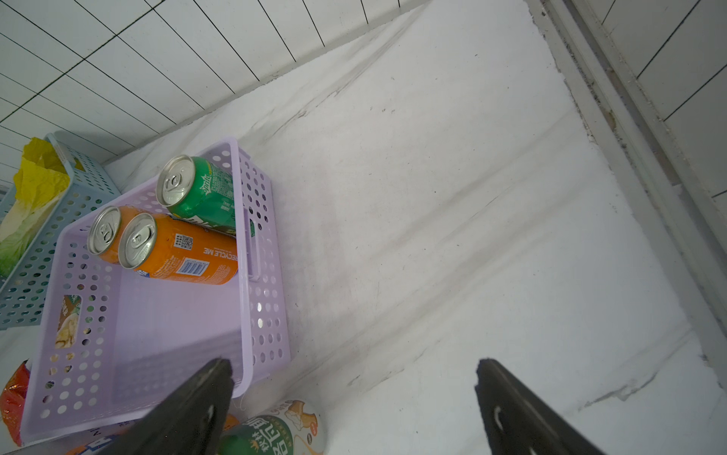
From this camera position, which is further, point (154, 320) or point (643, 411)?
point (154, 320)

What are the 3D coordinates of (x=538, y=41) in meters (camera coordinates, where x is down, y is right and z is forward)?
(-0.196, 0.209, 0.287)

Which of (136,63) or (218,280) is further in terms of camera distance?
(136,63)

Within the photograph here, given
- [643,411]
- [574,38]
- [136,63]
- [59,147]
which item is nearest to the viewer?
[643,411]

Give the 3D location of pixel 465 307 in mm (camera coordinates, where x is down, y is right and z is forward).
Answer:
(71, 107, 243)

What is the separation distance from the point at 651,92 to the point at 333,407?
0.46 m

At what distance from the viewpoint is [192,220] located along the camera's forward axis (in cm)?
27.9

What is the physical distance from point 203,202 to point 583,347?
1.206ft

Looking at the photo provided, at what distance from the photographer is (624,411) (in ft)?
0.62

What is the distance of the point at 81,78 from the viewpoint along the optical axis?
0.43 meters

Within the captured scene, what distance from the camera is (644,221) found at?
215 mm

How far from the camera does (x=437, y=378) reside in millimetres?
236

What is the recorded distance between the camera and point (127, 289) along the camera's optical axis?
0.42m

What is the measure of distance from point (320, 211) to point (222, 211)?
0.370 feet

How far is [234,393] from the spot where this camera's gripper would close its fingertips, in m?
0.17

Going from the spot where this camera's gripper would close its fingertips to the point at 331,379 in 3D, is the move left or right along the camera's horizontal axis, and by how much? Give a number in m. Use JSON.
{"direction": "left", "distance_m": 0.024}

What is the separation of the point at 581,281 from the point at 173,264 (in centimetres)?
38.7

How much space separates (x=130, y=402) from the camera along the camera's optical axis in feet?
1.16

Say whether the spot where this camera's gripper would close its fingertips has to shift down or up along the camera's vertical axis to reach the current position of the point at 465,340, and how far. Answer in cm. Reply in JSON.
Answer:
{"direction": "down", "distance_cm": 4.7}

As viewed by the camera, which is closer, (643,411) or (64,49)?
(643,411)

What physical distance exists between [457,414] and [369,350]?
9.2cm

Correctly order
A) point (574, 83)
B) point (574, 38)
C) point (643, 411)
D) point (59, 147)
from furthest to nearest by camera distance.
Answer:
point (59, 147) → point (574, 38) → point (574, 83) → point (643, 411)

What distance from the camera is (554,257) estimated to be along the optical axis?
22.9 cm

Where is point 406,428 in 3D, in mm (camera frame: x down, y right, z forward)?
(173, 49, 235)

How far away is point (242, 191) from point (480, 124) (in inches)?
10.71

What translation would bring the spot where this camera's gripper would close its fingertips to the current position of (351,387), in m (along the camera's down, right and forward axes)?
(0.102, -0.003, 0.166)

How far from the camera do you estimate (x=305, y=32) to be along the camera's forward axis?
0.41 meters
